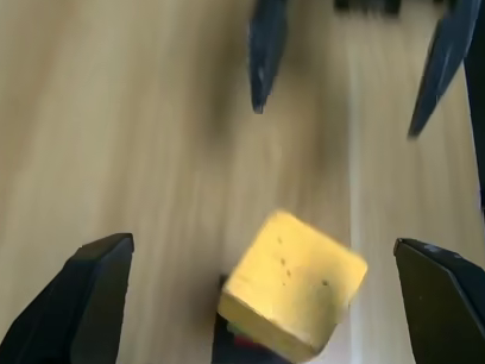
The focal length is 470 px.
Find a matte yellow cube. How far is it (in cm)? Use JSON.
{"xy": [288, 293], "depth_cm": 15.5}
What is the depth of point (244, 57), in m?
0.349
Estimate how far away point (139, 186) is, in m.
0.302
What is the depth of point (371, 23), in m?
0.375
